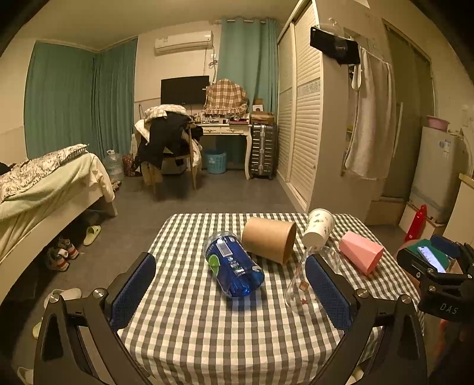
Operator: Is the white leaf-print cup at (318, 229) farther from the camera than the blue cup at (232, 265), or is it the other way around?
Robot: the white leaf-print cup
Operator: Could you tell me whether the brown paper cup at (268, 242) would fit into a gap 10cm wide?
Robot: yep
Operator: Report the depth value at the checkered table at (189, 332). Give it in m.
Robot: 0.203m
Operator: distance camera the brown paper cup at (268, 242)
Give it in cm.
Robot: 30.4cm
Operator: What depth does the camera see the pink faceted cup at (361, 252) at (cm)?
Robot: 28.1cm
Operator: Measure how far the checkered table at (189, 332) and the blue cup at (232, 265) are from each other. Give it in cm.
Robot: 11.9cm
